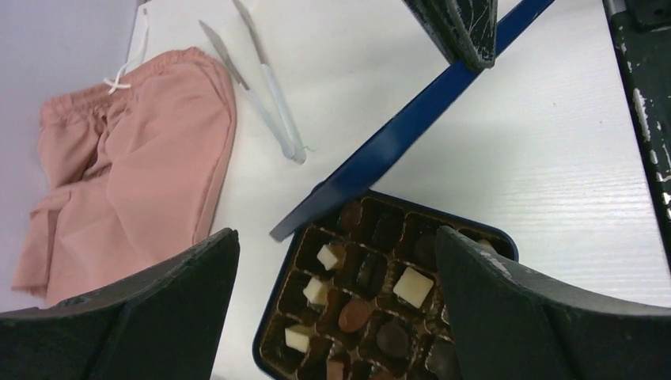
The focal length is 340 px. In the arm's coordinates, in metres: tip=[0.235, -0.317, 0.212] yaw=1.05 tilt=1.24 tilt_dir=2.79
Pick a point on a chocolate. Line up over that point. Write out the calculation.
Chocolate: at (355, 314)
Where the gripper would land: (426, 266)
Error right in the image ~ -0.066 m
Error up in the image ~ -0.040 m
Image right, in the arm's axes = (cos(yaw), sin(yaw)) = (cos(1.05), sin(1.05)) = (0.498, 0.867)
Image up, in the arm's axes = (-sin(yaw), cos(yaw)) = (-0.867, 0.498)
Move = error right * image right + error up * image up = -0.066 * (0.498, 0.867) + (-0.040) * (-0.867, 0.498) = (0.002, -0.077) m
Goal = tip + move = (0.235, -0.317) + (0.002, -0.077) = (0.237, -0.394) m
Length of the move = sqrt(0.002**2 + (-0.077)**2) = 0.077 m
Lined up before the move (within 0.02 m)? 0.077 >= 0.02, so no
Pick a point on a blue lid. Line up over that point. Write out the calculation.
Blue lid: at (373, 158)
Where the gripper would land: (426, 266)
Error right in the image ~ 0.028 m, ignoring height (the point only appears left of the landing spot because of the viewpoint)
Error up in the image ~ 0.021 m
Image right, in the arm's axes = (cos(yaw), sin(yaw)) = (cos(1.05), sin(1.05)) = (0.498, 0.867)
Image up, in the arm's axes = (-sin(yaw), cos(yaw)) = (-0.867, 0.498)
Move = error right * image right + error up * image up = 0.028 * (0.498, 0.867) + 0.021 * (-0.867, 0.498) = (-0.004, 0.035) m
Goal = tip + move = (0.235, -0.317) + (-0.004, 0.035) = (0.231, -0.282) m
Length of the move = sqrt((-0.004)**2 + 0.035**2) = 0.035 m
Lined up before the move (within 0.02 m)? 0.035 >= 0.02, so no
